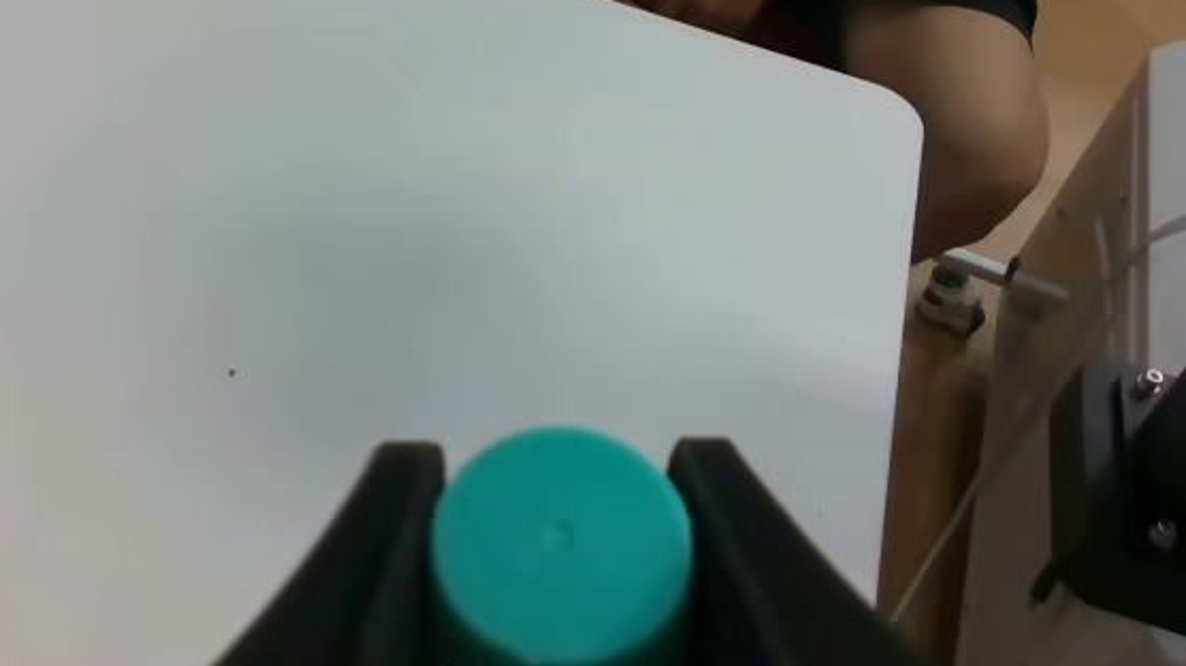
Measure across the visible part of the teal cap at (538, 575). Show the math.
Physical size: about 1.9 cm
Edge pixels: (431, 575), (692, 575)
Size in the image = 692 - 431 = 261 px
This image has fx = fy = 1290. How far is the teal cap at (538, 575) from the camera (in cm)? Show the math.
Distance from the camera = focal length * physical size / size in the image = 1290 * 1.9 / 261 = 9.4 cm
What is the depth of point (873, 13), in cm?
104.9
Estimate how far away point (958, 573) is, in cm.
121.9
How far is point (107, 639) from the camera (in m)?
0.380
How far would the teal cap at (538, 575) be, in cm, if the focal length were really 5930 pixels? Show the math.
Distance from the camera = focal length * physical size / size in the image = 5930 * 1.9 / 261 = 43.2 cm
